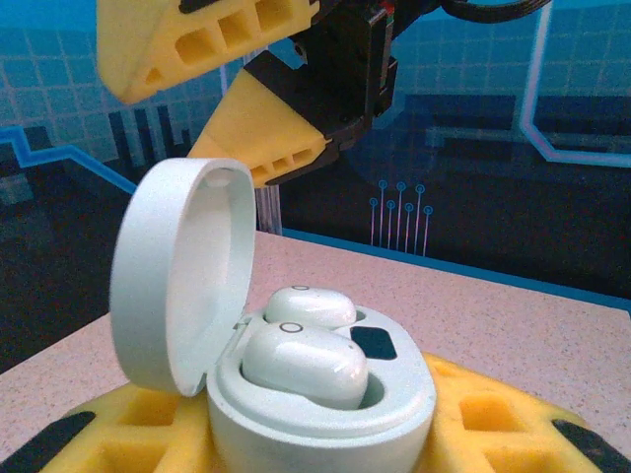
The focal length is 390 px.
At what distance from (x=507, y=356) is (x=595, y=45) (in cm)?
42.9

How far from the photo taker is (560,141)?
567 mm

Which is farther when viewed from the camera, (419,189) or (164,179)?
(419,189)

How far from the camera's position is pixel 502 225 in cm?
65.3

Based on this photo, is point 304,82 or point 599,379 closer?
point 304,82

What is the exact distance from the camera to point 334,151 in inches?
7.33

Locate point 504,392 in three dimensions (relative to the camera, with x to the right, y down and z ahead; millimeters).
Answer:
(37, 30, 74)

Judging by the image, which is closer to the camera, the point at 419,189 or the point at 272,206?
the point at 419,189

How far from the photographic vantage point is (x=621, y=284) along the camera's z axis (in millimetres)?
591

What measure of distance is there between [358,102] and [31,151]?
491 mm

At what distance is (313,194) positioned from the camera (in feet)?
2.745

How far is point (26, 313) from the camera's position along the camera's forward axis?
1.654 ft

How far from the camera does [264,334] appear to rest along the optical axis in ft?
0.234

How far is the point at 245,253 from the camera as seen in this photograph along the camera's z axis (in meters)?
0.103

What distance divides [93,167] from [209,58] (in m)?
0.532

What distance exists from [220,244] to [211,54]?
54 millimetres

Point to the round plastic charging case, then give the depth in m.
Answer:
(325,424), 0.058 m

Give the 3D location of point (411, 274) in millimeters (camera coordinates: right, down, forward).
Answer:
(170, 68, 679)
